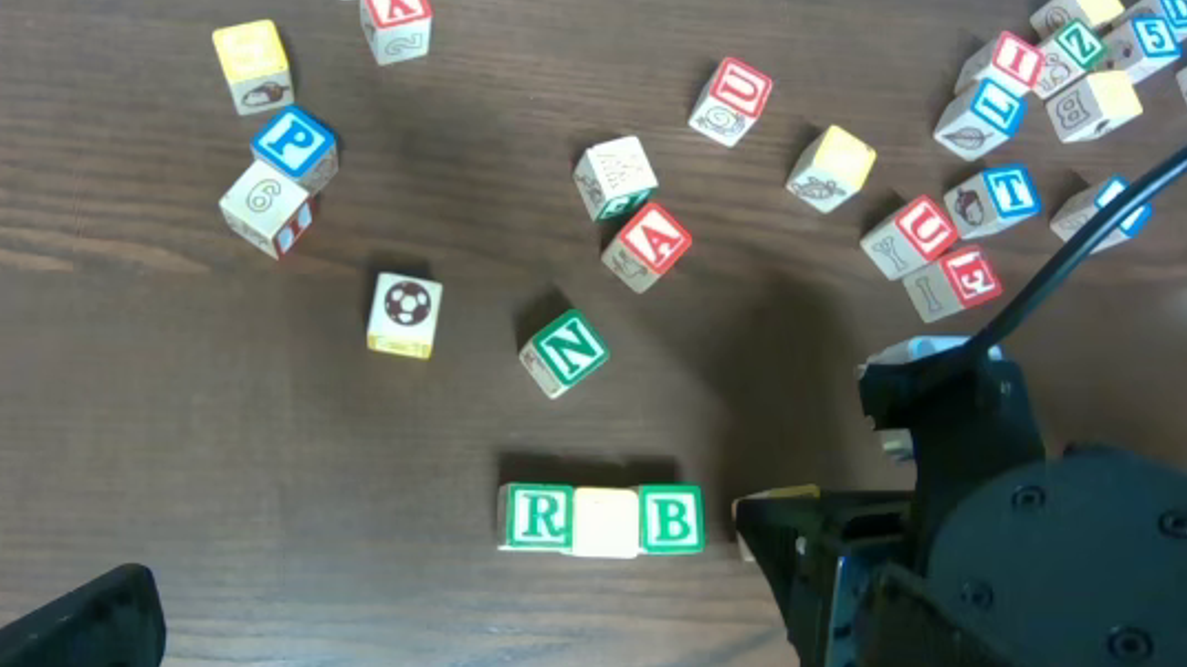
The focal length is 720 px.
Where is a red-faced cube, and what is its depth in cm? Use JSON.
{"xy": [653, 241], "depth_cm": 35.7}
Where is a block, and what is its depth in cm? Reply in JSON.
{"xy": [248, 43], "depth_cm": 34.7}
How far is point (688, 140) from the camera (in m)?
0.411
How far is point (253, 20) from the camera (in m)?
0.385
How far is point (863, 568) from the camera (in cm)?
23.6
